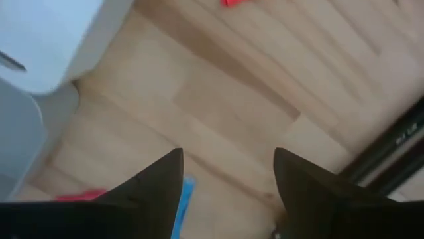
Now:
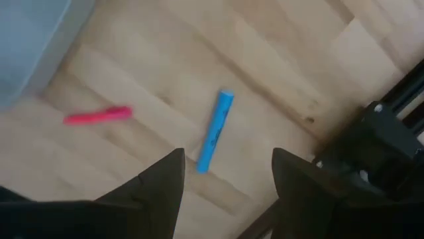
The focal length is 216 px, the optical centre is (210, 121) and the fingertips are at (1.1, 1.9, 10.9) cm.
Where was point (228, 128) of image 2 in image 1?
[193, 207]
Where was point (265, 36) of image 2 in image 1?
[218, 132]
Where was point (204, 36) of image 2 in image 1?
[159, 131]
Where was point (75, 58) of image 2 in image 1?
[58, 154]
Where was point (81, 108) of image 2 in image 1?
[65, 190]
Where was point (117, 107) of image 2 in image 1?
[93, 189]
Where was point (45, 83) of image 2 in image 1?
[35, 176]
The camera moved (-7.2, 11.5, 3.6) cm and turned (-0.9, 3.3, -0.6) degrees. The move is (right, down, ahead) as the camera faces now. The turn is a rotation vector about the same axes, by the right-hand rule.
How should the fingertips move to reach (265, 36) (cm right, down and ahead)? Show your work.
Same point in image 1: (218, 132)
Lens distortion: small
With the camera's turn undone = (218, 132) rotated by (0.9, -3.3, 0.6) degrees = (205, 129)
Shift in y = 129 - 36 = 93 px
Pixels from centre = 129 - 121 = 8 px
Depth = (focal length * move down - pixels from centre * move ahead) / shift = (216 * 11.5 - 8 * 3.6) / 93 = (2484 - 28.8) / 93 = 2455.2 / 93 = 26.4 cm
Right of the camera = (x - centre x) * depth / focal length = (265 - 210) * 26.4 / 216 = 6.7 cm
Down from the camera = (y - centre y) * depth / focal length = (36 - 121) * 26.4 / 216 = -10.4 cm
From the fingertips = (right, down, depth) - fingertips = (6.7, -10.4, 26.4) - (1.1, 1.9, 10.9) = (5.6, -12.3, 15.5) cm
Between the fingers? no
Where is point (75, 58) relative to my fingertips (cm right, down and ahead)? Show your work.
Same point in image 1: (58, 154)
Lens distortion: small
With the camera's turn undone = (58, 154) rotated by (0.9, -3.3, 0.6) degrees = (39, 150)
Shift in y = 150 - 58 = 92 px
Pixels from centre = 150 - 121 = 29 px
Depth = (focal length * move down - pixels from centre * move ahead) / shift = (216 * 11.5 - 29 * 3.6) / 92 = (2484 - 104.4) / 92 = 2379.6 / 92 = 25.9 cm
Right of the camera: about -16.5 cm
Down from the camera: about -7.7 cm
From the fingertips = (right, down, depth) - fingertips = (-16.5, -7.7, 25.9) - (1.1, 1.9, 10.9) = (-17.6, -9.6, 15.0) cm
Between the fingers? no
